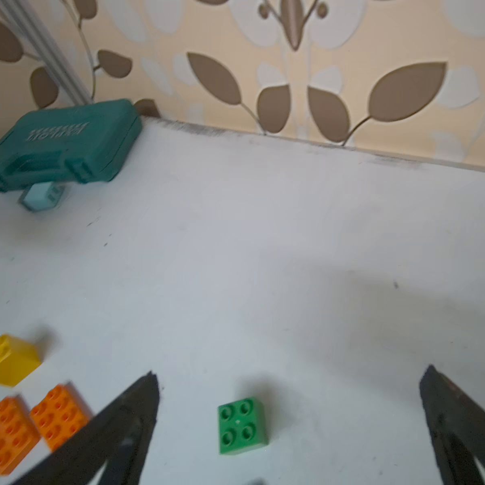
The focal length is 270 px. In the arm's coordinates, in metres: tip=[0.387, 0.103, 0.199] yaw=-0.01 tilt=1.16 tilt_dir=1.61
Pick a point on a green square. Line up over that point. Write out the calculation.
Green square: at (242, 425)
Where the gripper would land: (310, 449)
Offset right in the image ~ -0.057 m
Offset up in the image ~ 0.013 m
Image right, in the arm's axes = (cos(yaw), sin(yaw)) = (cos(-0.01), sin(-0.01)) = (1.000, -0.010)
Image up, in the arm's axes = (-sin(yaw), cos(yaw)) = (0.010, 1.000)
Move = offset right * image right + offset up * image up = -0.057 * (1.000, -0.010) + 0.013 * (0.010, 1.000) = (-0.057, 0.014) m
New position = tip + move = (0.387, 0.103) + (-0.057, 0.014) = (0.330, 0.117) m
Distance to move = sqrt((-0.057)**2 + 0.014**2) = 0.059 m
Lined up already (within 0.02 m)? 0.059 >= 0.02, so no
